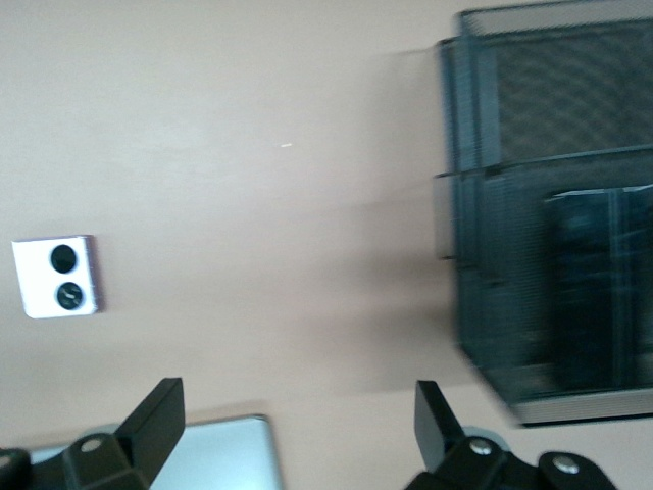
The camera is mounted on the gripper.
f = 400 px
please estimate depth for point 412,298
Use centimeters. Reply in plain English.
=> It's about 43.7 cm away.
Depth estimate for point 480,417, please. Use centimeters. Reply in plain English.
=> It's roughly 45.5 cm from the lens.
distance camera point 307,133
Use centimeters. Reply in plain English.
=> 41.5 cm or so.
depth from camera for point 625,381
Use centimeters. Reply in plain English.
=> Around 31.2 cm.
In this photo, does point 504,240 lie less than 50 cm from the point the shot was taken from? Return a boolean.
=> True
